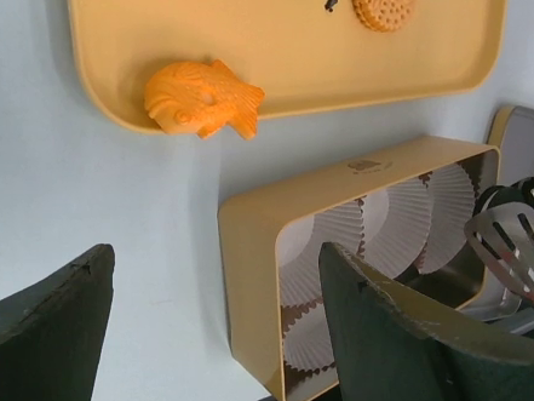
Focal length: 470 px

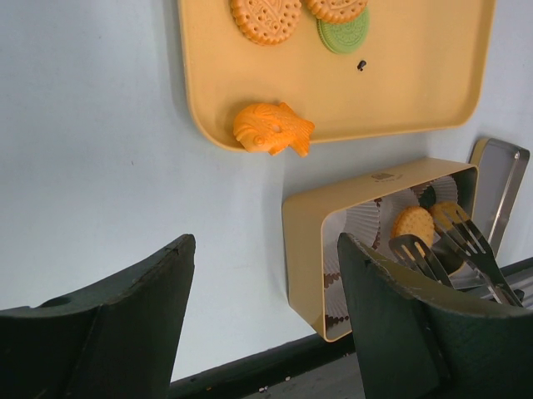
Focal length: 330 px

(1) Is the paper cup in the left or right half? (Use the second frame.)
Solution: right
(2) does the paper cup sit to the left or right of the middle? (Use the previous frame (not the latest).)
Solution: right
